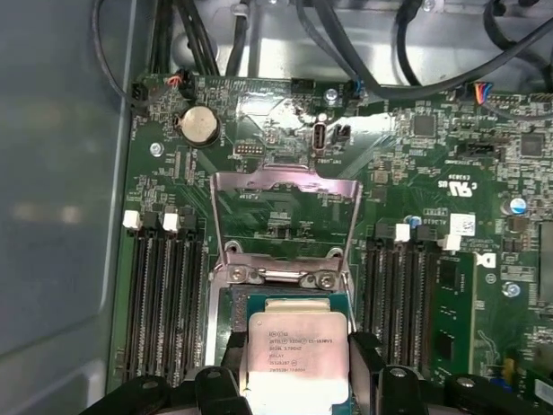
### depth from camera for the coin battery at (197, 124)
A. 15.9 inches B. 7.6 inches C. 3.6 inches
B. 7.6 inches

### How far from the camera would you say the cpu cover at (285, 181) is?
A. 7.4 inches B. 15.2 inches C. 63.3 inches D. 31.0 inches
A. 7.4 inches

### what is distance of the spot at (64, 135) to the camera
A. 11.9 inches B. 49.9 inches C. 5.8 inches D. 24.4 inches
C. 5.8 inches

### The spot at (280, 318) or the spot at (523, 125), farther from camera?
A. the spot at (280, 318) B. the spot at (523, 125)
B. the spot at (523, 125)

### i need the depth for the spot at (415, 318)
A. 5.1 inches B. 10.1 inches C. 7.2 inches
C. 7.2 inches

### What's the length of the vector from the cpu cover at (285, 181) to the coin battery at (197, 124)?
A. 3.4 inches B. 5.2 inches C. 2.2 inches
C. 2.2 inches

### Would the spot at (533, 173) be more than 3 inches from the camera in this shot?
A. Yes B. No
A. Yes

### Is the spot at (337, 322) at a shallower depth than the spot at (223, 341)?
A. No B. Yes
B. Yes

